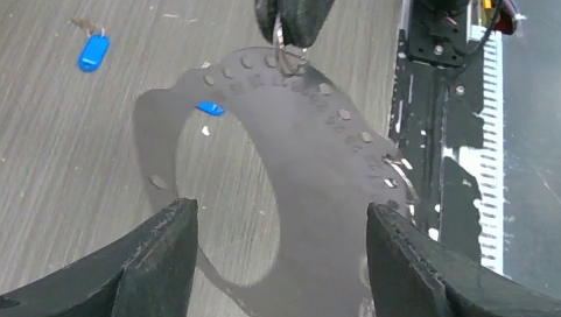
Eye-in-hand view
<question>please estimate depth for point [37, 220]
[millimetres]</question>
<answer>472 millimetres</answer>
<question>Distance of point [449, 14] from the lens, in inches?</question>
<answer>23.8 inches</answer>
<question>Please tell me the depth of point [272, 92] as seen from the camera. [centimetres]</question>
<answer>15.6 centimetres</answer>
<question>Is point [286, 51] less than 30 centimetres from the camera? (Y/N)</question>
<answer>Y</answer>
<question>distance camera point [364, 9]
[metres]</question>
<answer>0.612 metres</answer>
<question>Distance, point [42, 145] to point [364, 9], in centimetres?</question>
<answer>39.4 centimetres</answer>
